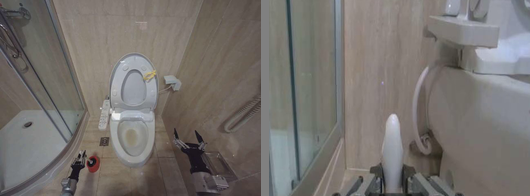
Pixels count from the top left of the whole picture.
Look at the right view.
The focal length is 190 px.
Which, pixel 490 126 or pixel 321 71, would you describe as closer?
pixel 490 126

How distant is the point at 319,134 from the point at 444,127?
41.1cm

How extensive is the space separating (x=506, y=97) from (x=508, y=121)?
0.031 meters

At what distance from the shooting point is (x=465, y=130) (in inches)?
17.14

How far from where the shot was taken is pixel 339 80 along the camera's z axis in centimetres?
71.4

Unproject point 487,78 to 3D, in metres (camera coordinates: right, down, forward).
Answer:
(0.178, -0.029, 0.389)

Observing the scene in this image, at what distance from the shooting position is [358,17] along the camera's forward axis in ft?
2.329

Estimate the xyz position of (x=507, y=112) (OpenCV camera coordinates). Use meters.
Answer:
(0.183, 0.019, 0.323)

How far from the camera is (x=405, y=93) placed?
0.765 m

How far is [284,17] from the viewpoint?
15.54 inches

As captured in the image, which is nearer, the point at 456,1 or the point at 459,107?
the point at 459,107

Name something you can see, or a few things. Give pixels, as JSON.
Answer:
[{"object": "toilet brush", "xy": [392, 146]}]

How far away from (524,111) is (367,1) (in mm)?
598

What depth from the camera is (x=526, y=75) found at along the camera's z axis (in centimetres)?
44.5

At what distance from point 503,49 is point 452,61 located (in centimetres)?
14.3

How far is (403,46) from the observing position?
744 millimetres

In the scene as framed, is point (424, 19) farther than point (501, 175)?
Yes

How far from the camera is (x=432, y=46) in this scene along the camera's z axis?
29.84 inches
